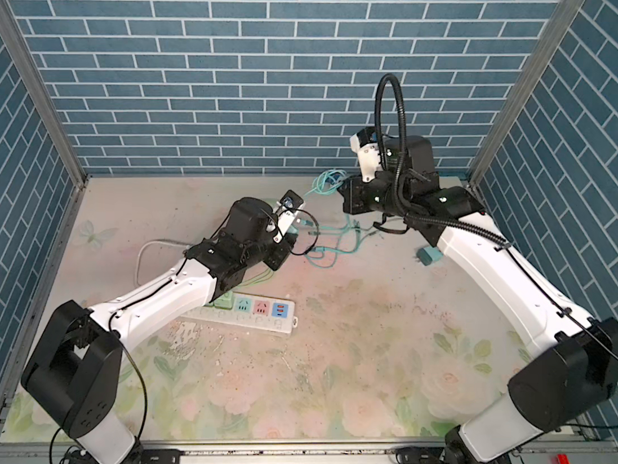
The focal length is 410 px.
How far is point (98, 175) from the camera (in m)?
1.286
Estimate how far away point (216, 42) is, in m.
0.960
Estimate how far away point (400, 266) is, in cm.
104.8
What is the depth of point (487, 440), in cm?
60.9
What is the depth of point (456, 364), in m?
0.889
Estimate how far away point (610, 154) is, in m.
0.788
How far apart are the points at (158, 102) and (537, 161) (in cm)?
95.1
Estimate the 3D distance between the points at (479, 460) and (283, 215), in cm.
48.6
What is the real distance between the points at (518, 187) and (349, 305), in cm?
55.3
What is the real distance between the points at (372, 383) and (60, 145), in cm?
101.3
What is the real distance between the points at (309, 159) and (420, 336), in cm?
57.9
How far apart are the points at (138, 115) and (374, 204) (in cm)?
70.8
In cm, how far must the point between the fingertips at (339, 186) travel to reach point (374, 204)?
13.2
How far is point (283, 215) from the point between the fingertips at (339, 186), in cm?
15.3
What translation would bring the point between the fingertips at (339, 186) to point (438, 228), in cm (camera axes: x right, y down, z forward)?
8.5, 7.3, -25.8
